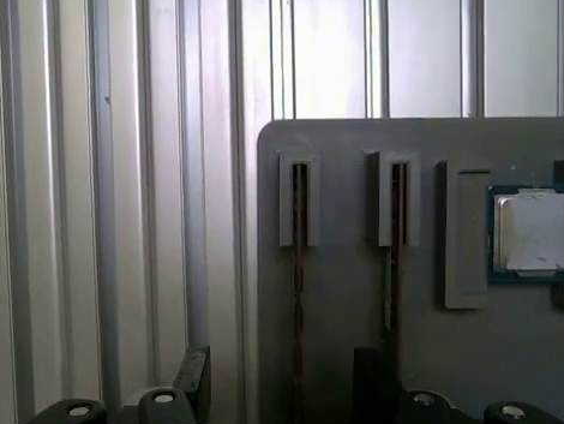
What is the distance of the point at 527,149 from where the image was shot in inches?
7.70

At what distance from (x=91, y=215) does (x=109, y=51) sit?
7.1 cm

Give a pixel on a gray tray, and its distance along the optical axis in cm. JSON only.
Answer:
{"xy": [345, 160], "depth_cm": 19.4}

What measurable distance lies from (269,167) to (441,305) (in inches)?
3.54

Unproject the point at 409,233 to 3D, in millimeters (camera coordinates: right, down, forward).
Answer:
(46, 8, 176)

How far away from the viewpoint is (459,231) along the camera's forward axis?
187 mm

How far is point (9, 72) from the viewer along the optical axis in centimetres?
19.9

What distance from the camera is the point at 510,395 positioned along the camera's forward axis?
0.200 meters

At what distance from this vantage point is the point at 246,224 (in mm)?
202

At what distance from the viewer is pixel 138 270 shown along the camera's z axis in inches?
7.99

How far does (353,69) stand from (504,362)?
0.135 meters

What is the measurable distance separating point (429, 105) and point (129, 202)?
0.133m

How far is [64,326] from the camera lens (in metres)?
0.204

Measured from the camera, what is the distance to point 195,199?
0.202 meters

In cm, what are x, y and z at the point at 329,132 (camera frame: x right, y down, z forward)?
(1.9, -3.2, 19.4)
